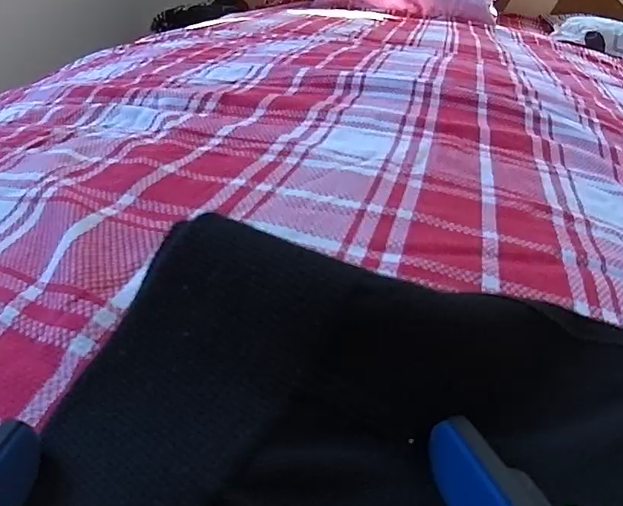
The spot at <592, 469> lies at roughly 9.4 cm from the camera.
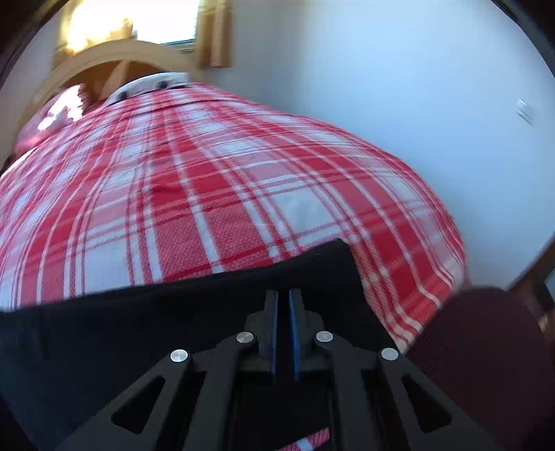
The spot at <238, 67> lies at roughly 139.8 cm from the camera.
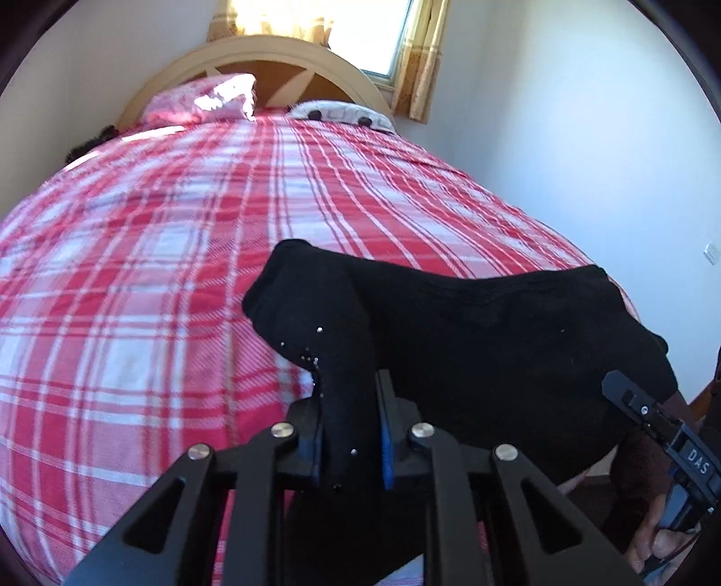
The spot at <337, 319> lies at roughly 11.6 cm from the camera.
